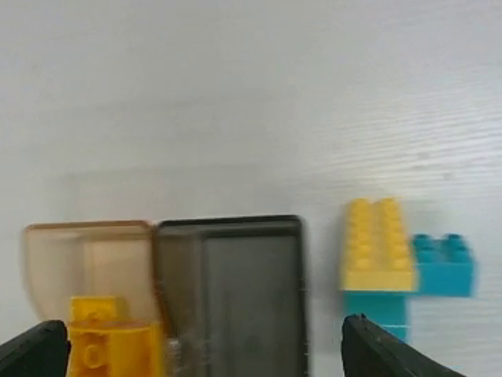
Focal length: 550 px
Suppose two copies of the yellow lego at pixel x=377, y=264 slid sideways at the same speed in opposite directions. Which way, left or right, is the one that exits the photo first going? -> right
As a diptych made by cutting this image in two, which panel shows the yellow lego at pixel x=377, y=264, right or left? -> right
